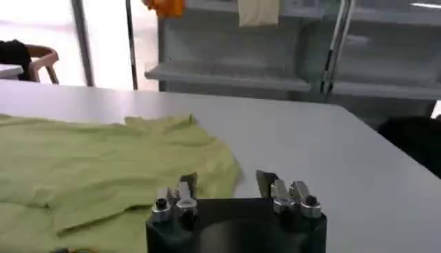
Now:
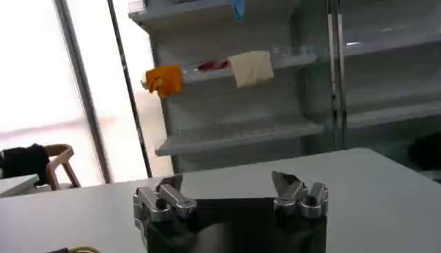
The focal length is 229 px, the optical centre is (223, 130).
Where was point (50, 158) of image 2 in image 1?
[32, 58]
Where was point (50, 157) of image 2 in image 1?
[32, 57]
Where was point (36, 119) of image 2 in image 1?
[17, 11]
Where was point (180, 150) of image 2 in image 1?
[170, 78]
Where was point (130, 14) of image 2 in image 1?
out of view
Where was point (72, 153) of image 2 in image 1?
[57, 58]
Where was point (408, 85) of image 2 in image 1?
[402, 67]
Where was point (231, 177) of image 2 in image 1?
[213, 103]
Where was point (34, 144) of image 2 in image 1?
[15, 40]
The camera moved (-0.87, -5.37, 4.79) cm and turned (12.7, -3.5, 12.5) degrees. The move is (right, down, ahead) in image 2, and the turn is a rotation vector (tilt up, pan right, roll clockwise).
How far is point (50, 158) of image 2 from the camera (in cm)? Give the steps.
Same point in image 1: (32, 58)
Lens distortion: small
With the camera's turn undone = (32, 58) rotated by (-12.7, 3.5, -12.5) degrees = (54, 151)
Shift in y = 151 - 158 = -7 px, too small to triangulate
Depth ≈ 179.5 cm
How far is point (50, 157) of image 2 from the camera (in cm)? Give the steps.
Same point in image 1: (32, 57)
Lens distortion: small
With the camera's turn undone = (32, 57) rotated by (-12.7, 3.5, -12.5) degrees = (54, 150)
Shift in y = 150 - 157 = -7 px, too small to triangulate
Depth ≈ 178.1 cm
